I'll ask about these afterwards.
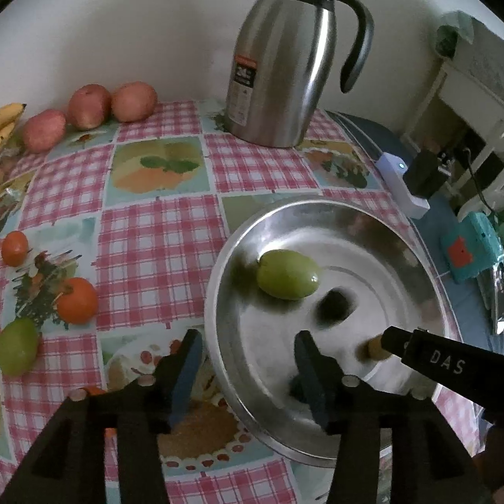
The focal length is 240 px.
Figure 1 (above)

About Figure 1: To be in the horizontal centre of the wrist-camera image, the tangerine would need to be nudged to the right.
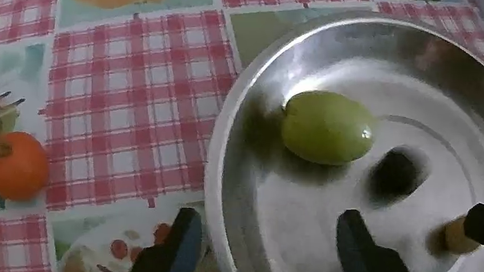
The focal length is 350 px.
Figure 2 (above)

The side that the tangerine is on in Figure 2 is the left.
